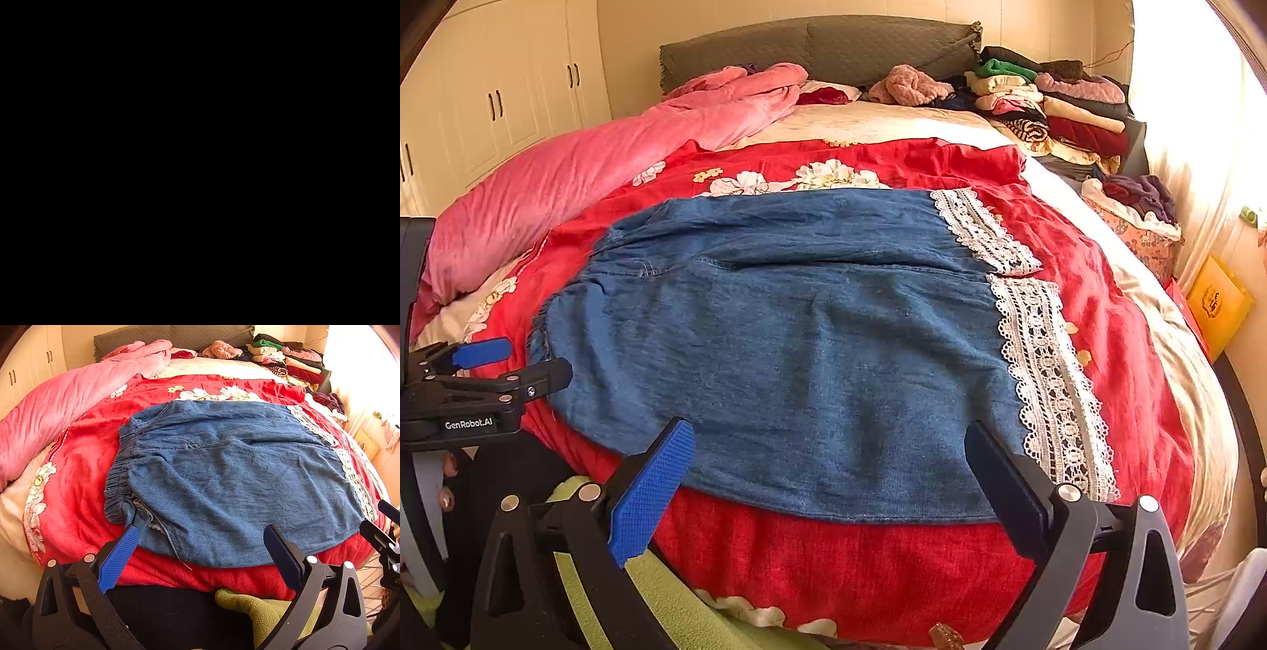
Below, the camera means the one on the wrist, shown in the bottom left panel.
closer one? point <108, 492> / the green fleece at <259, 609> The green fleece at <259, 609> is closer.
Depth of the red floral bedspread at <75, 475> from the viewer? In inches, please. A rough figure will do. 8 inches or so.
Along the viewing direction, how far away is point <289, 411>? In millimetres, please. Close to 374 millimetres.
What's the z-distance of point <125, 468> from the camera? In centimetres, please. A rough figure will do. I'd say 18 centimetres.
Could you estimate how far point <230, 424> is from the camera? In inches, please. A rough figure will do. Roughly 11 inches.
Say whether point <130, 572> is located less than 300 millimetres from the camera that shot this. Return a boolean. true
